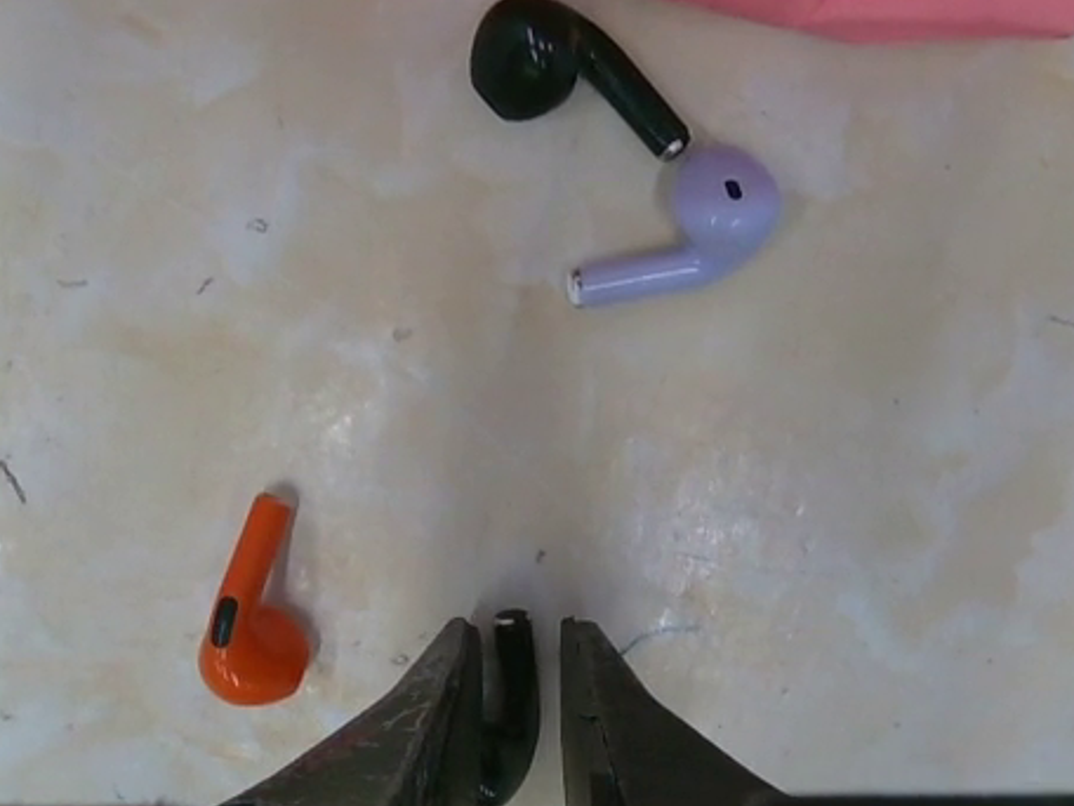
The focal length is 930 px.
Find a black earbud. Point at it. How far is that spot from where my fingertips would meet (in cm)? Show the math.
Where the fingertips would meet: at (525, 635), depth ≈ 14.9 cm
Black earbud: at (531, 48), depth ≈ 12.5 cm
Ahead = object depth - fingertip depth = 12.5 - 14.9 = -2.4 cm
Right of the fingertips ≈ 0.1 cm
Down from the fingertips ≈ -8.3 cm
Total distance = √(ahead² + right² + down²) = √((-2.4)² + 0.1² + (-8.3)²) = 8.6 cm
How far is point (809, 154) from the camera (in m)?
0.138
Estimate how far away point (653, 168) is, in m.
0.137
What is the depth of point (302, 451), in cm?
14.4
